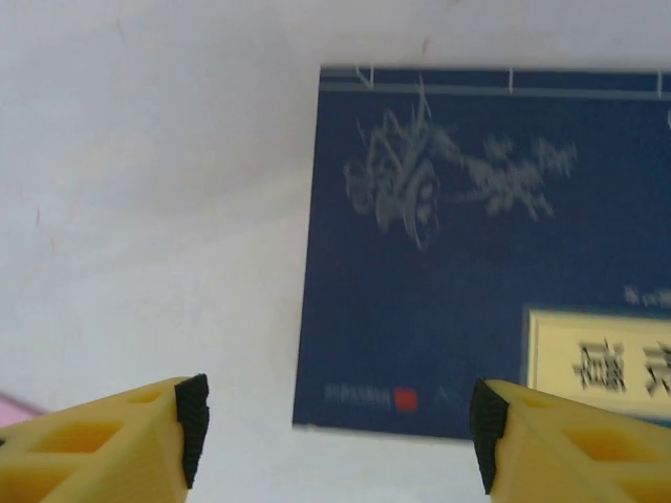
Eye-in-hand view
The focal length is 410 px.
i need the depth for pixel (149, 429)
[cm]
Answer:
Pixel (149, 429) sits about 6.8 cm away.
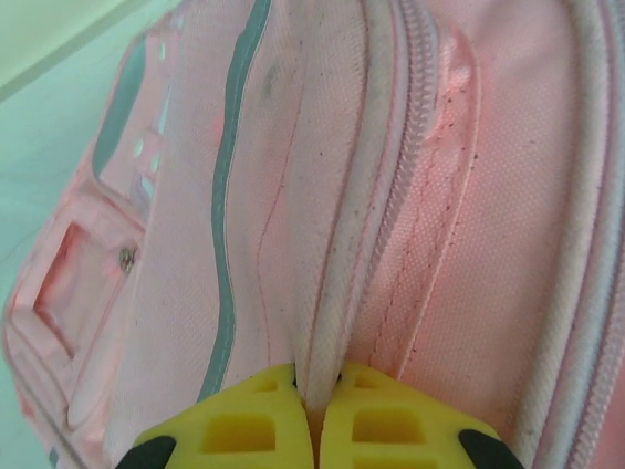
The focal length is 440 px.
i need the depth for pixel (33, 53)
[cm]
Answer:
Pixel (33, 53) sits about 46.1 cm away.
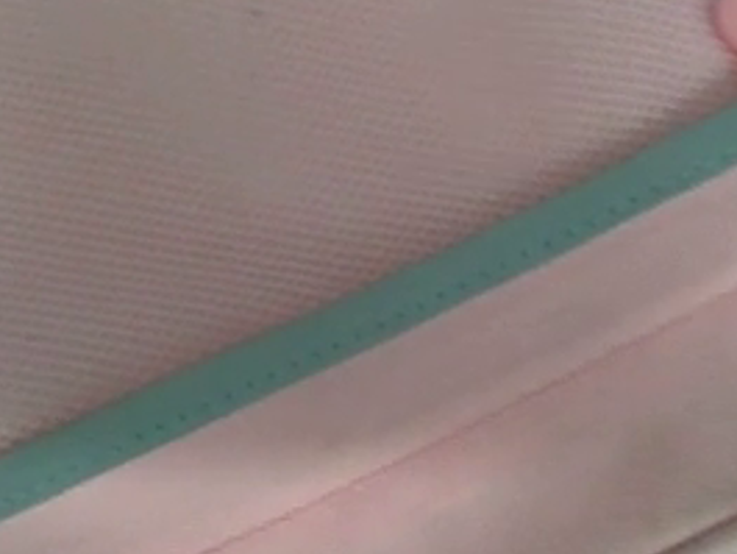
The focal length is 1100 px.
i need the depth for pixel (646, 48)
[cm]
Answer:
Pixel (646, 48) sits about 18.7 cm away.
